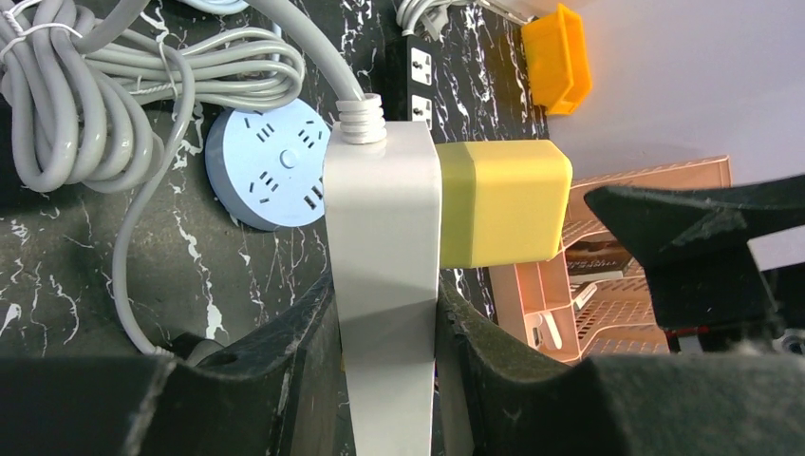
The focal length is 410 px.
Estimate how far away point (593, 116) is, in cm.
81.2
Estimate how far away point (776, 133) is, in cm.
64.4
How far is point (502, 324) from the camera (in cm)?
61.1
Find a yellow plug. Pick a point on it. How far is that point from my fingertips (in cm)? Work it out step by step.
Where the fingertips would meet: pixel (388, 281), depth ≈ 14.9 cm
Yellow plug: pixel (504, 176), depth ≈ 12.9 cm
Forward = object depth - fingertip depth = 12.9 - 14.9 = -2.0 cm
Right of the fingertips ≈ 3.7 cm
Down from the fingertips ≈ -3.5 cm
Distance = √(forward² + right² + down²) = √((-2.0)² + 3.7² + (-3.5)²) = 5.5 cm
